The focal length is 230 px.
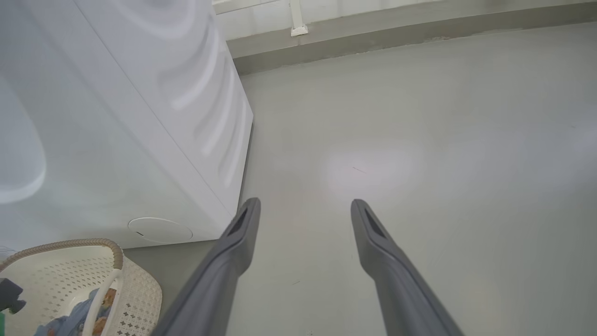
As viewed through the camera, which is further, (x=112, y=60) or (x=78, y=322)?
(x=78, y=322)

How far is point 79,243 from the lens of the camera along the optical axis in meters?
0.34

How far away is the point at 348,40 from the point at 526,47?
1.796 ft

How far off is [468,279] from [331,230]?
213mm

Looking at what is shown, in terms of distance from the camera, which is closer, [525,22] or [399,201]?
[399,201]

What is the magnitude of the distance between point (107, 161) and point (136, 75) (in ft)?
0.35

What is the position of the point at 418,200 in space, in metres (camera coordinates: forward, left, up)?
(0.415, -0.221, -0.060)

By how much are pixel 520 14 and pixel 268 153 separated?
0.99 metres

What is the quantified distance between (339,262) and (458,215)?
21.7cm

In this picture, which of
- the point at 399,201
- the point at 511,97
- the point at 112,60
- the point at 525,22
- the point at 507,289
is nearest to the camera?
the point at 112,60

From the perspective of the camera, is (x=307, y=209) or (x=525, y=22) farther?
(x=525, y=22)

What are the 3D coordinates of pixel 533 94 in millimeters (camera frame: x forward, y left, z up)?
(524, -575, 179)

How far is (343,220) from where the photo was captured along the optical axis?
1.380ft

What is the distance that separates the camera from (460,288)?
315 millimetres

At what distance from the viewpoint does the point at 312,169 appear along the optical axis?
0.52 metres

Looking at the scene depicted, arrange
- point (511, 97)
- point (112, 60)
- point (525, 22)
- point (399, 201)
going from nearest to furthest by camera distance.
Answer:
1. point (112, 60)
2. point (399, 201)
3. point (511, 97)
4. point (525, 22)

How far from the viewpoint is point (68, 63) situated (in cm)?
18.1

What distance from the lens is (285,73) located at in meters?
0.84

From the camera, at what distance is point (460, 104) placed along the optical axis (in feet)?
1.82

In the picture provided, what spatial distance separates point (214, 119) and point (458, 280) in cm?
47.0

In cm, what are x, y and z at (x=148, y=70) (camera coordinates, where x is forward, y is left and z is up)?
(26.9, 17.8, 11.7)

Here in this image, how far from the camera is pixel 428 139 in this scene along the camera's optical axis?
0.50 meters

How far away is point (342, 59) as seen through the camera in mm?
821
